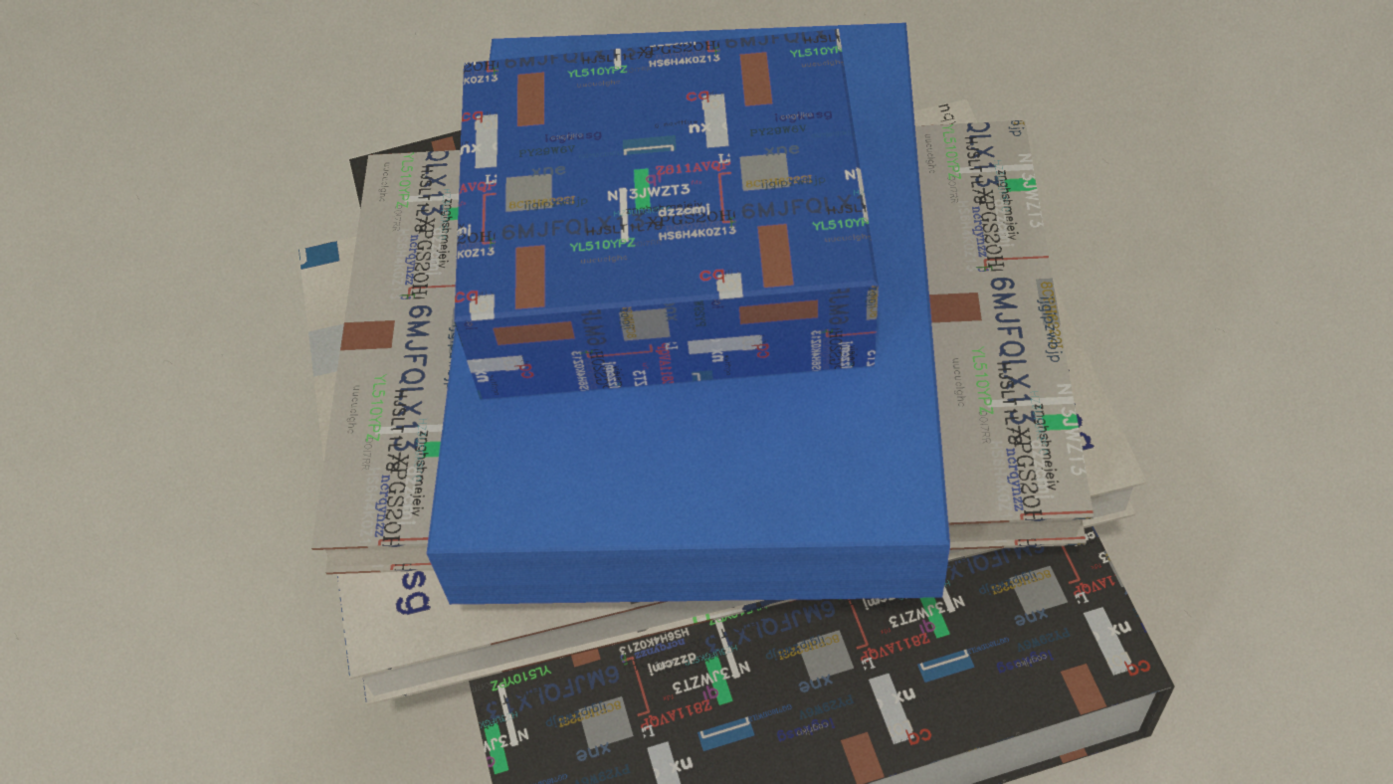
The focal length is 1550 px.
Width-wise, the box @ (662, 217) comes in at 8.6 centimeters.
